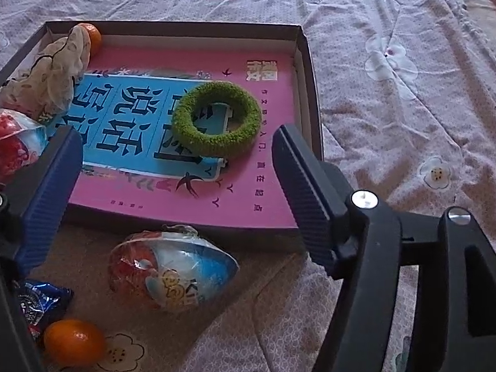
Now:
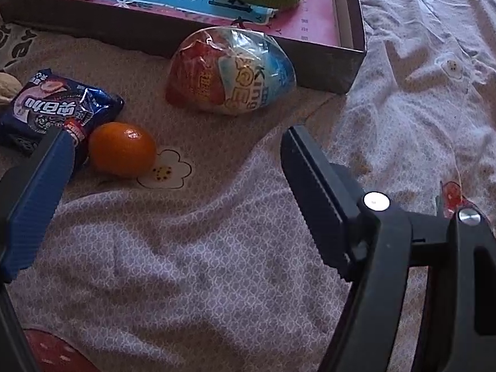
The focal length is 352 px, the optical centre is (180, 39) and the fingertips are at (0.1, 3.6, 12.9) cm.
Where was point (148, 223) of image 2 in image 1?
out of view
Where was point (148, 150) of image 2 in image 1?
[99, 344]
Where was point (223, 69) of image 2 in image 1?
[151, 288]
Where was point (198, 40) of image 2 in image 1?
[123, 258]
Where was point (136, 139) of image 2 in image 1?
[84, 340]
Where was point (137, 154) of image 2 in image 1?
[86, 353]
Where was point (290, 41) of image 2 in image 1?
[231, 230]
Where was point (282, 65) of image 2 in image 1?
[220, 265]
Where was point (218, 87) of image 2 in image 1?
[150, 301]
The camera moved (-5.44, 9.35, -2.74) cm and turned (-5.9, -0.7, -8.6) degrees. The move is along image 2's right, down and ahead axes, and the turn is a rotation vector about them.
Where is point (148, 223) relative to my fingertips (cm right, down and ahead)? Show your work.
In image 1: out of view, so can't triangulate
Estimated depth ≈ 16.3 cm
Right of the camera ≈ -1.6 cm
Down from the camera ≈ 9.5 cm
Offset = (right, down, depth) - fingertips = (-1.6, 9.5, 16.3) - (0.1, 3.6, 12.9) = (-1.7, 5.9, 3.4) cm
Would closing now pinch that exact spot? no
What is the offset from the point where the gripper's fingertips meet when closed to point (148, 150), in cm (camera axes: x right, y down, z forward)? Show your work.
In image 1: (99, 344)
Lens distortion: too large to triangulate
Estimated depth ≈ 18.3 cm
Right of the camera ≈ -1.7 cm
Down from the camera ≈ 6.0 cm
Offset = (right, down, depth) - fingertips = (-1.7, 6.0, 18.3) - (0.1, 3.6, 12.9) = (-1.8, 2.4, 5.4) cm
Would closing now pinch that exact spot? no
